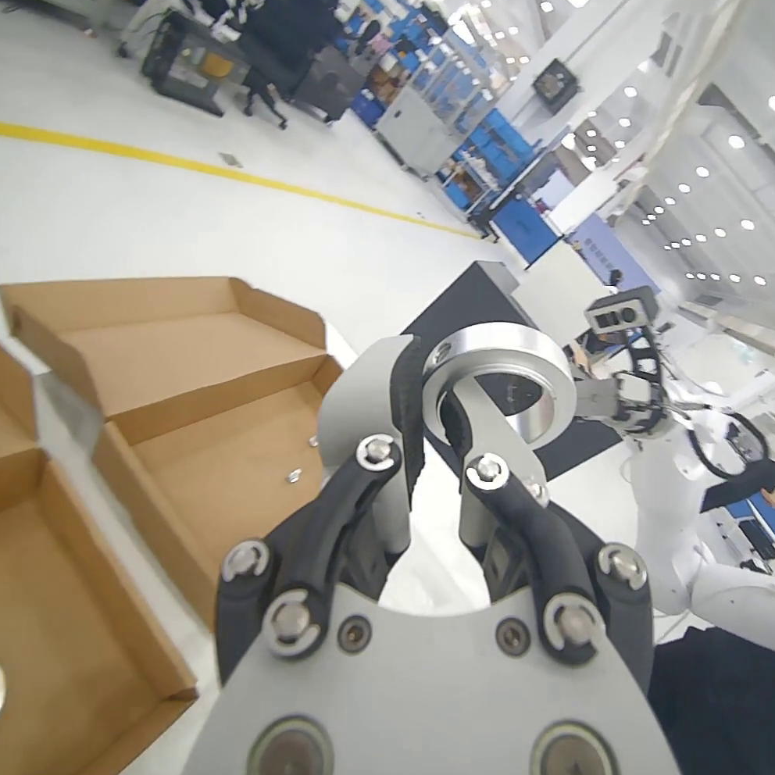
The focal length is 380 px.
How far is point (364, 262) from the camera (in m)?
2.835
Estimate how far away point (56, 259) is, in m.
1.163
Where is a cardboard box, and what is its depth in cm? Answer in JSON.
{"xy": [208, 379], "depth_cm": 42.2}
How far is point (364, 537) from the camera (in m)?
0.082
